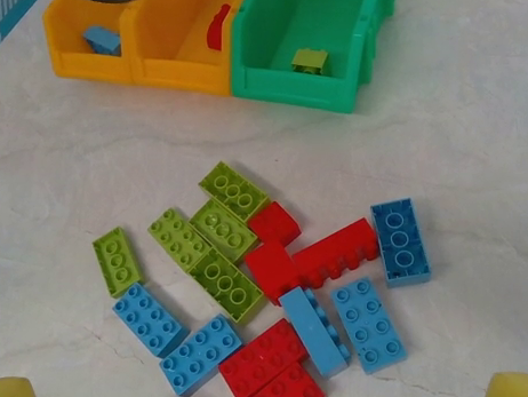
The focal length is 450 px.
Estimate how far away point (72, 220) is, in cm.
46.6
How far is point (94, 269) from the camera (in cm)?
43.3
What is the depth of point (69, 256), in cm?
44.8
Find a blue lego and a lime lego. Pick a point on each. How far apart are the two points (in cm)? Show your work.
Blue lego: pixel (103, 39), depth ≈ 52.3 cm
Lime lego: pixel (310, 60), depth ≈ 42.3 cm
Offset in the image plane ≈ 23.7 cm
Depth offset = 52.3 - 42.3 = 10.0 cm
Distance = sqrt(offset in the image plane^2 + depth offset^2) = sqrt(23.7^2 + 10.0^2) = 25.7 cm
